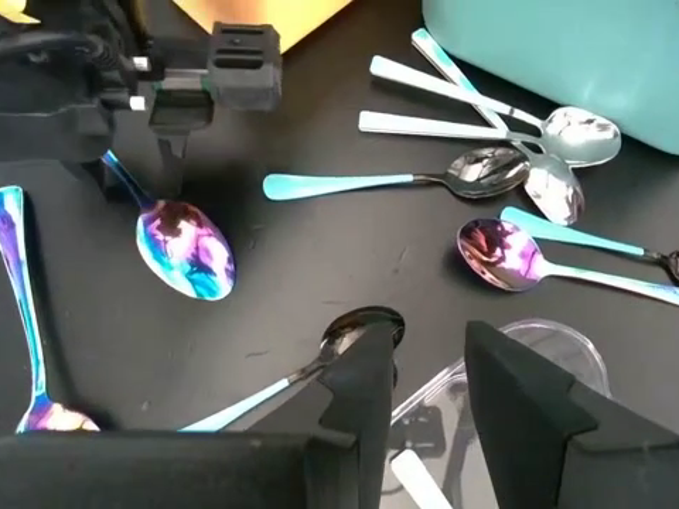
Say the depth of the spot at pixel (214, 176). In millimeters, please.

304 millimeters

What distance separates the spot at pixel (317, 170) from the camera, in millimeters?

305 millimeters

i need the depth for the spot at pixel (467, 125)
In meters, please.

0.304 meters

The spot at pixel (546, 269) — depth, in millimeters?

277 millimeters

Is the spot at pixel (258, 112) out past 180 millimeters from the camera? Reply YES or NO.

YES

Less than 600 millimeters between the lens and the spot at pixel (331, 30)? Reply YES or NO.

YES

